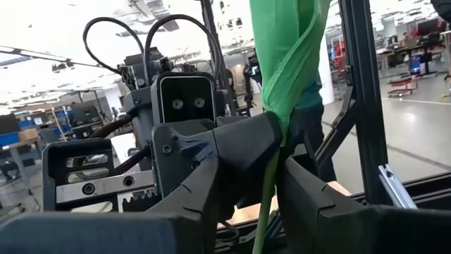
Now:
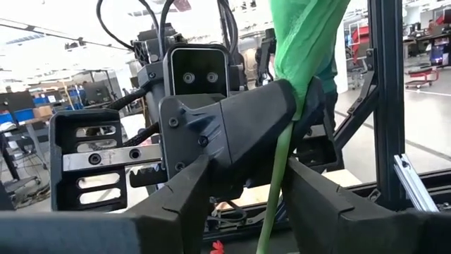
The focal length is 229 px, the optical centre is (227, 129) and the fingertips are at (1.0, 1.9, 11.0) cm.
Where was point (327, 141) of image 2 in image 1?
[310, 159]
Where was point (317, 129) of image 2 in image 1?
[299, 148]
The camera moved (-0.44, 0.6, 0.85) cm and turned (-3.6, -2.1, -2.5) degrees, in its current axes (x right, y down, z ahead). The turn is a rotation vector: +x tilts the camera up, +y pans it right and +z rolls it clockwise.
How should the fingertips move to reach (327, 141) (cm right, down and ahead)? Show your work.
Same point in image 1: (310, 159)
Lens distortion: small
Without the rotation = (310, 159) rotated by (3.6, 2.1, 2.5) degrees = (318, 149)
Parallax in x = 318 - 327 = -9 px, too small to triangulate
Estimated depth ≈ 15.9 cm
Right of the camera = (x - centre x) * depth / focal length = (327 - 227) * 15.9 / 229 = 6.9 cm
Down from the camera = (y - centre y) * depth / focal length = (141 - 129) * 15.9 / 229 = 0.8 cm
From the fingertips = (right, down, depth) - fingertips = (6.9, 0.8, 15.9) - (1.0, 1.9, 11.0) = (5.9, -1.1, 4.9) cm
If I closed now, would that point be between the fingertips? no
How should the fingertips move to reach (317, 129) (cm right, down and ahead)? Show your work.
Same point in image 1: (299, 148)
Lens distortion: small
Without the rotation = (299, 148) rotated by (3.6, 2.1, 2.5) degrees = (307, 137)
Parallax in x = 307 - 317 = -10 px
Pixels from centre = 307 - 227 = 80 px
Depth = (focal length * move right - pixels from centre * move ahead) / parallax = (229 * (-0.44) - 80 * 0.85) / (-10) = (-100.76 - 68) / (-10) = -168.76 / (-10) = 16.9 cm
Right of the camera = (x - centre x) * depth / focal length = (317 - 227) * 16.9 / 229 = 6.6 cm
Down from the camera = (y - centre y) * depth / focal length = (129 - 129) * 16.9 / 229 = 0.0 cm
From the fingertips = (right, down, depth) - fingertips = (6.6, 0.0, 16.9) - (1.0, 1.9, 11.0) = (5.6, -1.9, 5.9) cm
If I closed now, would that point be between the fingertips? no
